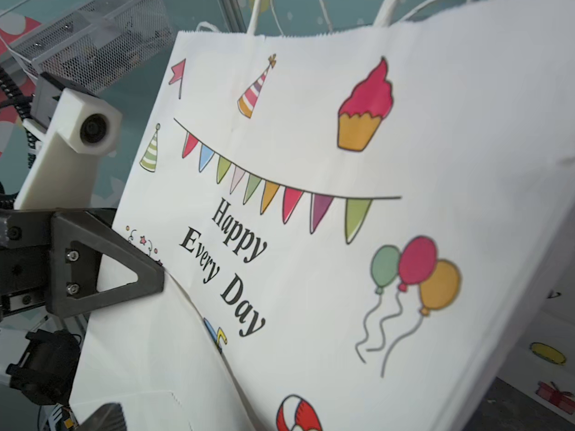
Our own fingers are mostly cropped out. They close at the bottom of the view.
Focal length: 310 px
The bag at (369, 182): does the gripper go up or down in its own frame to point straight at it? up
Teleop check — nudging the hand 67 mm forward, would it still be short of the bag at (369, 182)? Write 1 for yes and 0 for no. 0
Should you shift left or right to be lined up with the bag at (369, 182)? right
